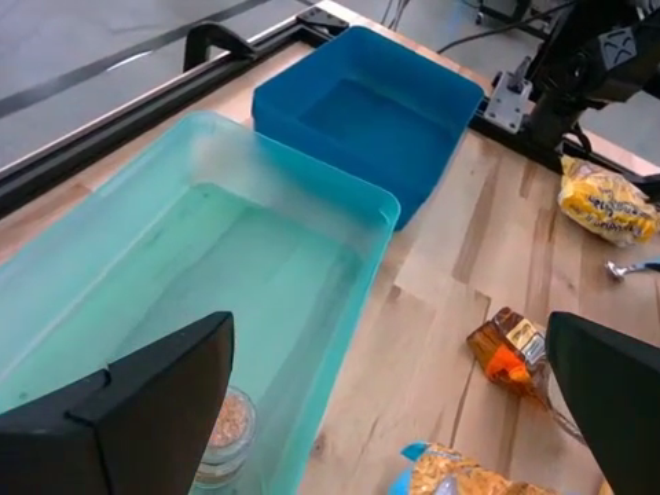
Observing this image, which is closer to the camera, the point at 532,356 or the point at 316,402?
the point at 316,402

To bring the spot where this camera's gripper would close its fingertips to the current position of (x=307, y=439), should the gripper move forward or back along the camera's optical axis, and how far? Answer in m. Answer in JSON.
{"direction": "forward", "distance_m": 0.138}

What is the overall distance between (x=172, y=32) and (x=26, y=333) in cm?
233.8

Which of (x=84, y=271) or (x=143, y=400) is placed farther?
(x=84, y=271)

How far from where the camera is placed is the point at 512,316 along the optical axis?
13.70 inches

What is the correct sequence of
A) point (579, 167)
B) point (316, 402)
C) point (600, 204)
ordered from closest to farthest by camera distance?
1. point (316, 402)
2. point (600, 204)
3. point (579, 167)

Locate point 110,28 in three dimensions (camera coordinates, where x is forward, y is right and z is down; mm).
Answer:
(2129, -1022, -1025)

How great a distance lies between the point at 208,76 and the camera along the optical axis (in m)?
0.484

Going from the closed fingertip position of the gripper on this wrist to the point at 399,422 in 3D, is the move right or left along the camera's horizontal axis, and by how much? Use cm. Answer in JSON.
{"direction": "right", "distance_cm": 3.3}

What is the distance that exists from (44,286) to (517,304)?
378mm

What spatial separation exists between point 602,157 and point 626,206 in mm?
157

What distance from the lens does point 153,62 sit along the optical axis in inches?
80.19

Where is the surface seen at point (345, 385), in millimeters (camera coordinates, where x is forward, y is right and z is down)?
(316, 12, 98)

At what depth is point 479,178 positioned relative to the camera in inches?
21.03

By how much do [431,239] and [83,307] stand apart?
0.988 ft

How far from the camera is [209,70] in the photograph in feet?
1.611

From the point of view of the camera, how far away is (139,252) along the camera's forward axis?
34.3cm

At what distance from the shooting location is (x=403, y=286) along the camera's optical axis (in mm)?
390

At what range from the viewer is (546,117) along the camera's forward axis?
56.3 cm

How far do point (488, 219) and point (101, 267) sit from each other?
378mm

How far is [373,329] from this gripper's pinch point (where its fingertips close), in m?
0.249

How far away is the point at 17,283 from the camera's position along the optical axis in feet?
0.838

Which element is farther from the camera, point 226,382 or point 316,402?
point 316,402

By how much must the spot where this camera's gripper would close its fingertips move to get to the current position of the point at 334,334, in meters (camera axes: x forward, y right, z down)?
(0.230, -0.012, 0.046)

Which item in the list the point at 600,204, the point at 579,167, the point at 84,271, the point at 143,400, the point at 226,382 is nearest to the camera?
the point at 143,400

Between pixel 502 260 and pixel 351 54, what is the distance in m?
0.331

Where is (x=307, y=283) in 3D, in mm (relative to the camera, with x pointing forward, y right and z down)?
(364, -18, 30)
